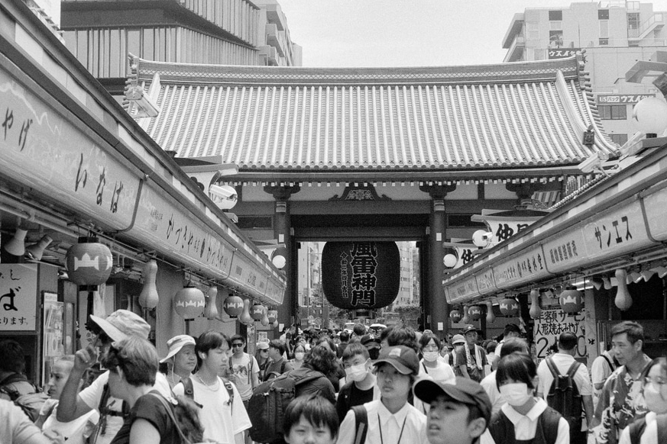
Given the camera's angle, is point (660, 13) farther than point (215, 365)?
Yes

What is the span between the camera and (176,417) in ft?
13.3

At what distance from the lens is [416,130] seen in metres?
28.1

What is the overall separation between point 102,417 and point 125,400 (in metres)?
0.39

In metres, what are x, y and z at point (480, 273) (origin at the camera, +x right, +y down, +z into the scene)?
(3.27, 1.15, 19.73)

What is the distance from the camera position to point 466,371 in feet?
42.1

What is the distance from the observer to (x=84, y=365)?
15.2ft

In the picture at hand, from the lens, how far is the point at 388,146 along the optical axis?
2711cm

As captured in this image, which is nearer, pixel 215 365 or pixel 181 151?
pixel 215 365

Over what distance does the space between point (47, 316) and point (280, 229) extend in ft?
56.5

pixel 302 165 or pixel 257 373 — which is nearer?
pixel 257 373

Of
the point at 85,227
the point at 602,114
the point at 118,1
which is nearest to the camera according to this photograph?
the point at 85,227

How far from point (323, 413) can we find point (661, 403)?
8.53ft

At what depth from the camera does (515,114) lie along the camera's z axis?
28.9 metres

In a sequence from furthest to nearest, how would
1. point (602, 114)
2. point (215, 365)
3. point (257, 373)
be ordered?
point (602, 114) > point (257, 373) > point (215, 365)

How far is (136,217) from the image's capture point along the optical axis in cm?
856

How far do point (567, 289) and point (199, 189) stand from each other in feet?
20.4

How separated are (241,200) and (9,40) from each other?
20995 millimetres

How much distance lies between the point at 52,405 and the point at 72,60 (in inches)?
98.6

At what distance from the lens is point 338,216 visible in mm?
27486

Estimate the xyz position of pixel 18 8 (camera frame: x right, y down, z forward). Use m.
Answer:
(-1.88, -1.28, 5.32)

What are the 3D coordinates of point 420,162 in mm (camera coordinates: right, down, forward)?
(2504, -1724, 25455)

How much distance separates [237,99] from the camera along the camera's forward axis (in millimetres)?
30097
